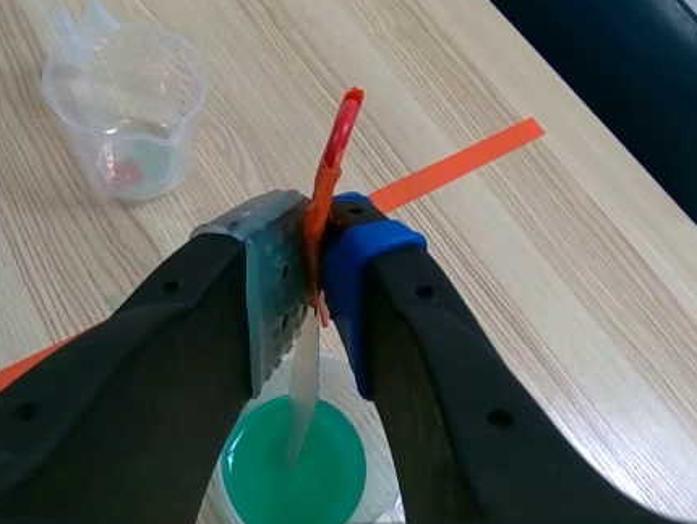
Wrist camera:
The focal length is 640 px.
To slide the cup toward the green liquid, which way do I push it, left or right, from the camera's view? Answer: Right.
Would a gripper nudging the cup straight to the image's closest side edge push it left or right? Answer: Left.
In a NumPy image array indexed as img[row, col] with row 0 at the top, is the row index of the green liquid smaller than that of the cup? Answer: No.
